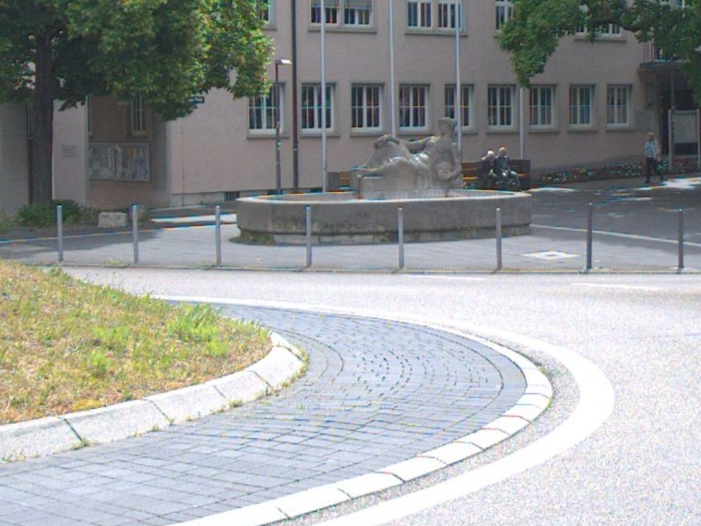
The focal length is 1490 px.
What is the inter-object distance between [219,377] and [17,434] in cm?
236

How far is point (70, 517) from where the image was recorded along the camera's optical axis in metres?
6.99

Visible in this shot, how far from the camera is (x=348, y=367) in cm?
1202

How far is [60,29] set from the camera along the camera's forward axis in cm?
3560

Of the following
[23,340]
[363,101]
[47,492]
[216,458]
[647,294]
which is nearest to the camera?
[47,492]

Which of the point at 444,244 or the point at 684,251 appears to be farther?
the point at 444,244

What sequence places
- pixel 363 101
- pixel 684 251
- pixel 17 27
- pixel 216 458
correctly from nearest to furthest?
pixel 216 458, pixel 684 251, pixel 17 27, pixel 363 101

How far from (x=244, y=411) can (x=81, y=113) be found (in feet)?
113

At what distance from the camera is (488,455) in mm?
8569

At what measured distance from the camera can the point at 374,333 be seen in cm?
1491

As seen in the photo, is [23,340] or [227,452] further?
[23,340]

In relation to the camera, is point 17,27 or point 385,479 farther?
point 17,27

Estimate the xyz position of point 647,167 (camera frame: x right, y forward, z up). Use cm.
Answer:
(1036, 5138, 315)

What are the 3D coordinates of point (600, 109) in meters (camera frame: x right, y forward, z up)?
(9.24, 54.53, 5.42)

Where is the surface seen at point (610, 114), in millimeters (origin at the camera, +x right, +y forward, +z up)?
(9701, 55020, 5267)

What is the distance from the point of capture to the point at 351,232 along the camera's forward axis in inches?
1094

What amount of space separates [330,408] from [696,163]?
1765 inches

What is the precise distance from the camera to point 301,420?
9.36 m

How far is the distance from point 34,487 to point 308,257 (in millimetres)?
18589

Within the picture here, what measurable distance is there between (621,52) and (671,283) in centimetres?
3550

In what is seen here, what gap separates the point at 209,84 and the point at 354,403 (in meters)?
27.9

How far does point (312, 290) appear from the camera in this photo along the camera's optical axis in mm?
20763

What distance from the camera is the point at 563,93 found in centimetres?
5347
